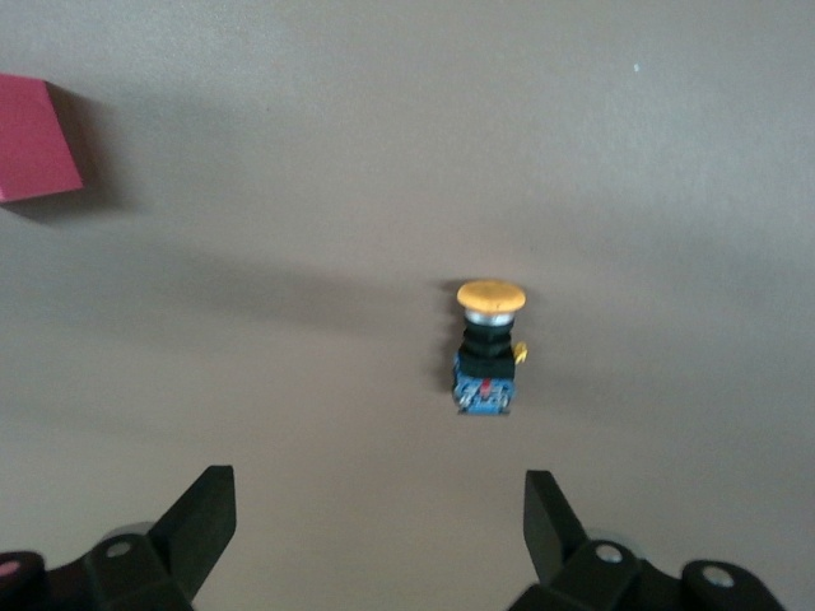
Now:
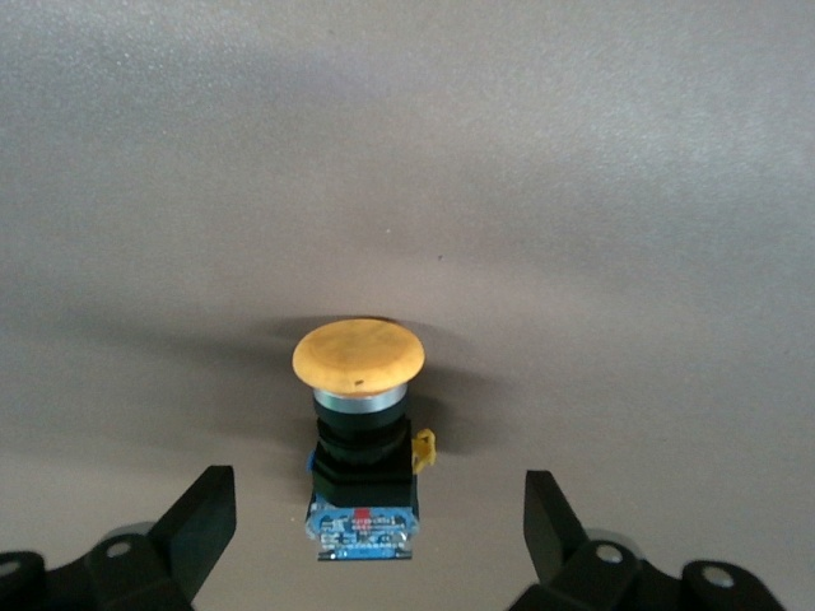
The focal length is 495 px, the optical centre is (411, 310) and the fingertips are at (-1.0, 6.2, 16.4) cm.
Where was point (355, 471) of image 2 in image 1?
[482, 358]
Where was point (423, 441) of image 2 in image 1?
[519, 347]
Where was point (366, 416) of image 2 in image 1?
[491, 327]
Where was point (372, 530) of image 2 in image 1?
[490, 395]
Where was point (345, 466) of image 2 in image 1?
[477, 355]
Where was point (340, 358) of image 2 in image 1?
[478, 295]
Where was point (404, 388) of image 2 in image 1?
[512, 316]
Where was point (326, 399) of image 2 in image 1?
[470, 316]
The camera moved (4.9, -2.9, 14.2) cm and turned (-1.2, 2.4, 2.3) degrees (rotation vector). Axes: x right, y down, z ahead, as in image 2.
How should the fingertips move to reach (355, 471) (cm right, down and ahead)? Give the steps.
Match in image 1: (482, 358)
Lens distortion: small
Corrected for the turn = (482, 358) rotated by (1.2, -2.4, -2.3) degrees = (462, 345)
Parallax in y = 345 − 471 = -126 px
Pixels from centre = 345 − 310 = 35 px
Depth = (focal length × move down − pixels from centre × move ahead) / parallax = (495 × (-2.9) − 35 × 14.2) / (-126) = (-1435.5 − 497) / (-126) = -1932.5 / (-126) = 15.3 cm
Right of the camera = (x − centre x) × depth / focal length = (355 − 411) × 15.3 / 495 = -1.7 cm
Down from the camera = (y − centre y) × depth / focal length = (471 − 310) × 15.3 / 495 = 5.0 cm
From the fingertips = (right, down, depth) − fingertips = (-1.7, 5.0, 15.3) − (-1.0, 6.2, 16.4) = (-0.7, -1.2, -1.1) cm
If I closed now, would that point be between the fingertips? maybe
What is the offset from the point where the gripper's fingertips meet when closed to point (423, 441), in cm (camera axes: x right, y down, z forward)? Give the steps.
Match in image 1: (519, 347)
Lens distortion: small
Corrected for the turn = (519, 347) rotated by (1.2, -2.4, -2.3) degrees = (499, 332)
Parallax in y = 332 − 441 = -109 px
Pixels from centre = 332 − 310 = 22 px
Depth = (focal length × move down − pixels from centre × move ahead) / parallax = (495 × (-2.9) − 22 × 14.2) / (-109) = (-1435.5 − 312.4) / (-109) = -1747.9 / (-109) = 16.0 cm
Right of the camera = (x − centre x) × depth / focal length = (423 − 411) × 16.0 / 495 = 0.4 cm
Down from the camera = (y − centre y) × depth / focal length = (441 − 310) × 16.0 / 495 = 4.2 cm
From the fingertips = (right, down, depth) − fingertips = (0.4, 4.2, 16.0) − (-1.0, 6.2, 16.4) = (1.4, -2.0, -0.4) cm
If I closed now, would that point be between the fingertips? no
